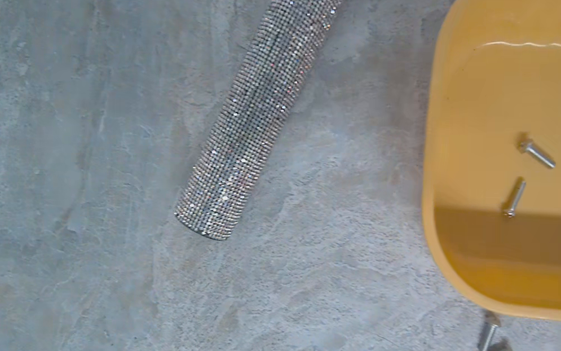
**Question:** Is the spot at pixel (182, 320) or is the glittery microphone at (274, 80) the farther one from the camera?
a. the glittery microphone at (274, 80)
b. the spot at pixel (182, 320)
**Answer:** b. the spot at pixel (182, 320)

